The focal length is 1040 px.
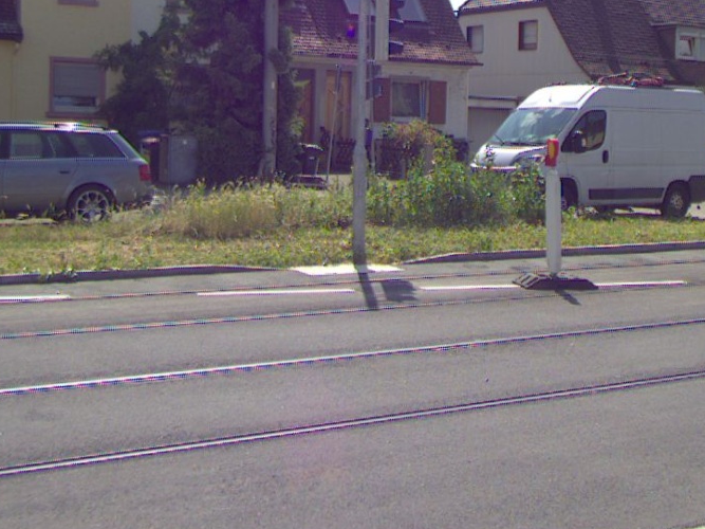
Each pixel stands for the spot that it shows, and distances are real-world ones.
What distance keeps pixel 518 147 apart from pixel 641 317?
990 centimetres

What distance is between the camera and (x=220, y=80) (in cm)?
2399

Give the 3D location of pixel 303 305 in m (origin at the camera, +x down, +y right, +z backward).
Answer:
(0.32, -0.41, -8.76)

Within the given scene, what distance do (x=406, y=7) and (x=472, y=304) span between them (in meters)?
26.0

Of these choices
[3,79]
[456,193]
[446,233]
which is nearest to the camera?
[446,233]

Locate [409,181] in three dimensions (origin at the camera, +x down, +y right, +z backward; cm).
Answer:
(-118, 84, -1525)

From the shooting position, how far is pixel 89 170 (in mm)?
14659

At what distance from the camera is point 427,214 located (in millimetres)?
14710

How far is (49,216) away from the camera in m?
13.0

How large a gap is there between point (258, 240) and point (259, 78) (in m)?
12.5

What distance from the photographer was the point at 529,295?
9778 millimetres

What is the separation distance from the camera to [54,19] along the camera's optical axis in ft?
90.3

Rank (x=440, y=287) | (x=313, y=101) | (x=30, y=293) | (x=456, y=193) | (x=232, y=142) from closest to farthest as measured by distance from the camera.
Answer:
(x=30, y=293) < (x=440, y=287) < (x=456, y=193) < (x=232, y=142) < (x=313, y=101)

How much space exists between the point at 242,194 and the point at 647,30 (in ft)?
99.9

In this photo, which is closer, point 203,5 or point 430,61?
point 203,5

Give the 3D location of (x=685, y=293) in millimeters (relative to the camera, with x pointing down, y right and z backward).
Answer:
(250, 3166, -10002)

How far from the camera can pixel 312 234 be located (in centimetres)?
1264

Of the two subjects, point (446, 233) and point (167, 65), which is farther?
point (167, 65)

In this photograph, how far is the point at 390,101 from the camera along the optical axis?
111 ft

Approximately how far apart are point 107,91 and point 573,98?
47.5 feet

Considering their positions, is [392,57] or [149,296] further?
[392,57]

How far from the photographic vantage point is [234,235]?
41.2 ft

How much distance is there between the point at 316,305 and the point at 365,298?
0.55m
